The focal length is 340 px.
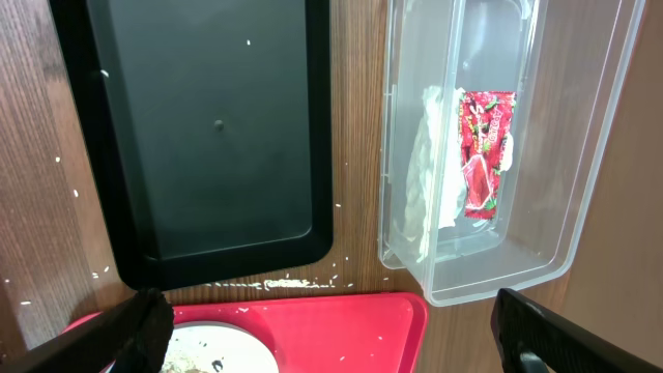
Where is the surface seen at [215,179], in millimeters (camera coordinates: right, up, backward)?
(-108, 7, -310)

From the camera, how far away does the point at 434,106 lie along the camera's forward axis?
0.28 meters

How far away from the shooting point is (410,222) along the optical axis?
1.090ft

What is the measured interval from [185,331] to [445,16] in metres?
0.37

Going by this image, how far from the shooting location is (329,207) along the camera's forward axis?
35.8 cm

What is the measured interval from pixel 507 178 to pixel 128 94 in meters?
0.42

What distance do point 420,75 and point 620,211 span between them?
39.1 cm

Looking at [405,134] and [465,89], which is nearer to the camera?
[405,134]

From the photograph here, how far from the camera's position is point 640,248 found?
0.45 metres

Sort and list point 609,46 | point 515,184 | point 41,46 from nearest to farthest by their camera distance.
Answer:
point 41,46 → point 609,46 → point 515,184

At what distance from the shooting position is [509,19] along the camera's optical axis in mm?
359

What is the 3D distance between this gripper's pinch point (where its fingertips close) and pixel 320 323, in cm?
33.3

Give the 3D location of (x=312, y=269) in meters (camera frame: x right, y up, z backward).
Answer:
(-0.023, -0.092, -0.377)

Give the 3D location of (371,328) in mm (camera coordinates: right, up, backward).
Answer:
(50, -182, -431)

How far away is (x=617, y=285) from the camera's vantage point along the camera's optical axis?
482 mm

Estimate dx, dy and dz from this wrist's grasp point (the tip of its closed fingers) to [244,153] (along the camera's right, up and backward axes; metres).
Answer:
(-0.080, 0.065, -0.217)

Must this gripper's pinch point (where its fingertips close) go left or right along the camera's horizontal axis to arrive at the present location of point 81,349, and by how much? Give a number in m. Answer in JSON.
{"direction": "left", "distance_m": 0.047}

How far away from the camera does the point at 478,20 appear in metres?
0.35

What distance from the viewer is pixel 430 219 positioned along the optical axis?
29.3 centimetres

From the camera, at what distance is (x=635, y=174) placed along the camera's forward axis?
450mm

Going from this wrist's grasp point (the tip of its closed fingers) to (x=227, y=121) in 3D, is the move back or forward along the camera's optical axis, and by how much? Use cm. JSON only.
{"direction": "forward", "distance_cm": 20.3}

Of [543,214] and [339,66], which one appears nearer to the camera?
[339,66]

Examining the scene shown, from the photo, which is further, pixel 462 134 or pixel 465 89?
pixel 465 89

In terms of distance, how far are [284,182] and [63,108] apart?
0.19 metres

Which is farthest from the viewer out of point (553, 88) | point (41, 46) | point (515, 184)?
point (515, 184)

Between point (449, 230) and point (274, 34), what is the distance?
301 mm

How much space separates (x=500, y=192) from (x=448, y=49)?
25.2 cm
